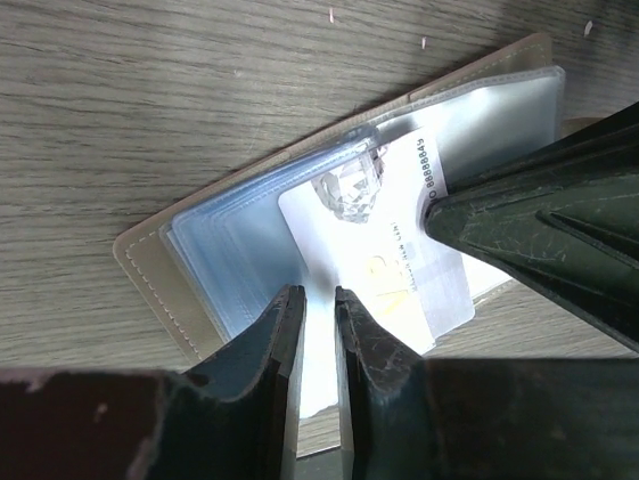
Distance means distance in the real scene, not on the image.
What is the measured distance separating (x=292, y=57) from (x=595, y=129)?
0.308 feet

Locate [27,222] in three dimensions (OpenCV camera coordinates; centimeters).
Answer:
(-7.5, -0.4, 11.5)

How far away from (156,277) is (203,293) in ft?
0.049

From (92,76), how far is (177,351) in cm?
8.6

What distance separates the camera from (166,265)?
0.442 ft

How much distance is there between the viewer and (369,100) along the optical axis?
5.67 inches

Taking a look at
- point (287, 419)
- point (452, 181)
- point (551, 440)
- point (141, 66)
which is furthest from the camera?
point (452, 181)

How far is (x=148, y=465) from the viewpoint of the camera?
0.030 m

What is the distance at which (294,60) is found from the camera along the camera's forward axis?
0.423 feet

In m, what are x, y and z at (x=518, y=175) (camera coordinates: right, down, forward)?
(0.062, -0.020, 0.139)

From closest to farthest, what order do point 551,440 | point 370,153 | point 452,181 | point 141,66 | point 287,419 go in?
point 551,440 < point 287,419 < point 141,66 < point 370,153 < point 452,181

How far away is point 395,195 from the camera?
0.150m

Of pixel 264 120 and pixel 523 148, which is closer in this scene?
pixel 264 120

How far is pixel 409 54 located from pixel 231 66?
0.192 ft

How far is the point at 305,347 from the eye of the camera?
0.532 ft

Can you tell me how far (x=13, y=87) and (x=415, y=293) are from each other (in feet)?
0.451

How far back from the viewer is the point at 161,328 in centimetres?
14.2

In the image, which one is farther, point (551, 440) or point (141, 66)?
point (141, 66)

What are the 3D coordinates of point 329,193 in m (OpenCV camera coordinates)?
(0.003, -0.015, 0.141)

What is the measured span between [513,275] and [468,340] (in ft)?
0.260

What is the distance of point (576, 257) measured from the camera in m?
0.133

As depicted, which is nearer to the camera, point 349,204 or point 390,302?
point 349,204

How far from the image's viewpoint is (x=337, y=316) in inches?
4.72
